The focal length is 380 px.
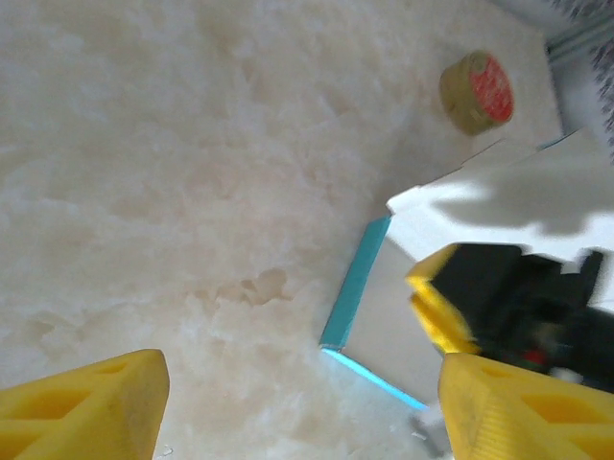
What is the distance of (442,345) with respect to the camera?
247 mm

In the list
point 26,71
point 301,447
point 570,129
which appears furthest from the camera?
point 570,129

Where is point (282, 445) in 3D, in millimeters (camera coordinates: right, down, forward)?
(-14, 159, 280)

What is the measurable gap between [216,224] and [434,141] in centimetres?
29.4

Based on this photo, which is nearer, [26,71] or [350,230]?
[26,71]

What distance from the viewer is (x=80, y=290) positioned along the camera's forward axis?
230mm

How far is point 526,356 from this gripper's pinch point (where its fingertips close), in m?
0.136

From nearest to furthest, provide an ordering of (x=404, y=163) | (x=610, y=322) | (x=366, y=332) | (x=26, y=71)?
(x=610, y=322)
(x=26, y=71)
(x=366, y=332)
(x=404, y=163)

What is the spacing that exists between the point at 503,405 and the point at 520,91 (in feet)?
2.174

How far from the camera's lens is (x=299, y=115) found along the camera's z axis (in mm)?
346

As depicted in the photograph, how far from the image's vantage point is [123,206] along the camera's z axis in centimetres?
25.2

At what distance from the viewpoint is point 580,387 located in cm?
7.1

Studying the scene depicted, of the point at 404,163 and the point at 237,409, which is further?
the point at 404,163

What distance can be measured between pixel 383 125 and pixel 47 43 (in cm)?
30.0

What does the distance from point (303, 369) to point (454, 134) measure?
1.134 feet

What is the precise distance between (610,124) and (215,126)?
28.29 inches

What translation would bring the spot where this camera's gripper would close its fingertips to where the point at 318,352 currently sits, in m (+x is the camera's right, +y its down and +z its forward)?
(0.014, 0.064, 0.218)

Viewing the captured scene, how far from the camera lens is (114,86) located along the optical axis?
262 mm

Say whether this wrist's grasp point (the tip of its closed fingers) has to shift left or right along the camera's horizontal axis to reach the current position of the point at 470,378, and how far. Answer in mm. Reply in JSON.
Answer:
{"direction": "right", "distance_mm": 35}

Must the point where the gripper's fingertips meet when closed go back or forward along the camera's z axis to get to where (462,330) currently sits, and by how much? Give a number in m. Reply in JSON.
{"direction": "forward", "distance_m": 0.112}

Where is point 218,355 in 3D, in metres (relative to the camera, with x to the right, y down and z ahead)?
(-0.058, 0.087, 0.267)

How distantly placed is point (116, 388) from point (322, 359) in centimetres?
25.9

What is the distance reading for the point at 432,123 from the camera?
451 mm

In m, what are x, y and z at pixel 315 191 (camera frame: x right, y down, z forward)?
(0.013, -0.038, 0.339)

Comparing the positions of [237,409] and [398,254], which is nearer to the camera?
[237,409]

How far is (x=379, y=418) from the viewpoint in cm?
33.3

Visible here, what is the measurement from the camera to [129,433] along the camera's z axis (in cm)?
7.5
